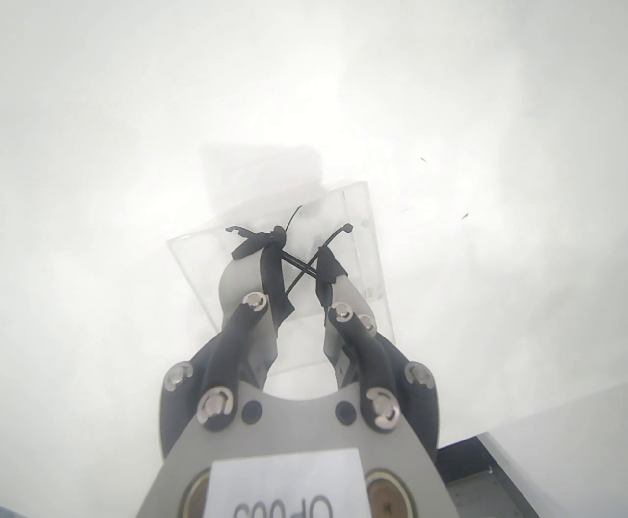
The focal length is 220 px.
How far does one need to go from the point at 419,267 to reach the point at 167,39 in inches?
7.55

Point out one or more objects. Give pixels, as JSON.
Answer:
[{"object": "thin black zip tie", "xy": [300, 266]}, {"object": "clear plastic plate", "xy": [364, 244]}]

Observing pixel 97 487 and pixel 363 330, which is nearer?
pixel 363 330

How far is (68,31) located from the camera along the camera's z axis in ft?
0.346

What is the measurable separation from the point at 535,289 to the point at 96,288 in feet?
1.037

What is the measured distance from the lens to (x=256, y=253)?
11.3 centimetres

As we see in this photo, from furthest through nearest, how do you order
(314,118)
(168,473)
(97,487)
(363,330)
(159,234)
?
(97,487)
(159,234)
(314,118)
(363,330)
(168,473)

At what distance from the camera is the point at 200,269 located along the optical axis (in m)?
0.149

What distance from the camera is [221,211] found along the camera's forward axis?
13.6 cm

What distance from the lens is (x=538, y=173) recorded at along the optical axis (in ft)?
0.436

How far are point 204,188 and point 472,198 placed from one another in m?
0.166

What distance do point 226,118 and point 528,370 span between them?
11.96 inches

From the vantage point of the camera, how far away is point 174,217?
0.137 m

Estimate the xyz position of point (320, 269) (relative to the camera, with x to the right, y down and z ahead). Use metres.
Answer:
(0.010, 0.007, 0.119)

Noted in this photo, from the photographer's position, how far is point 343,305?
0.091 metres

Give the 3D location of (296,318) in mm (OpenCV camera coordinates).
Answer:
(-4, 46, 165)

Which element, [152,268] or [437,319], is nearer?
[152,268]

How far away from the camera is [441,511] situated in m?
0.043
